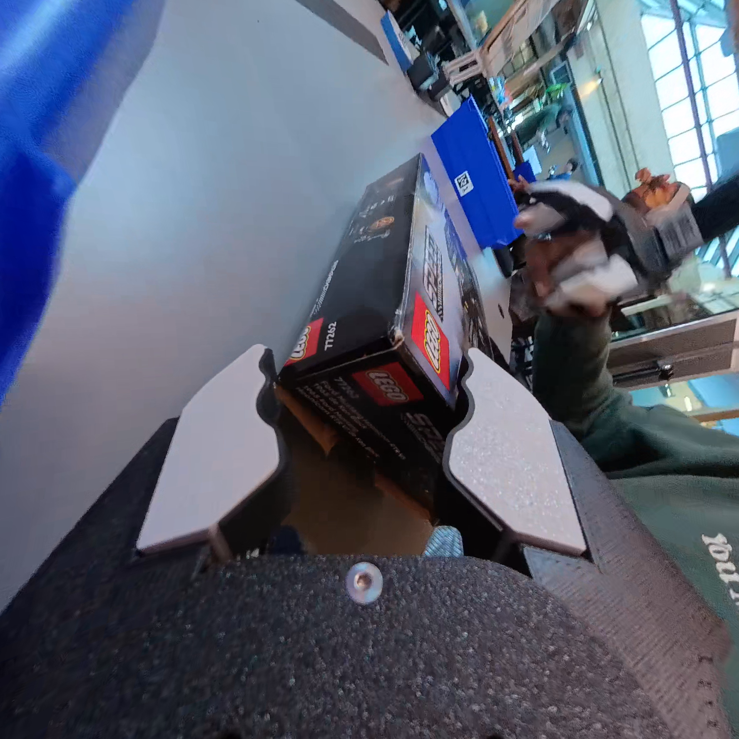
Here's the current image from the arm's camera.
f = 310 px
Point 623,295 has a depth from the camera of 27.0 cm.
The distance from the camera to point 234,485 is 6.8 cm.
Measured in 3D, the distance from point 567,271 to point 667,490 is 23.5 cm.
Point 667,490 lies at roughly 30.1 cm from the camera.
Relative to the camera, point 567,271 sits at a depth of 31.6 cm.
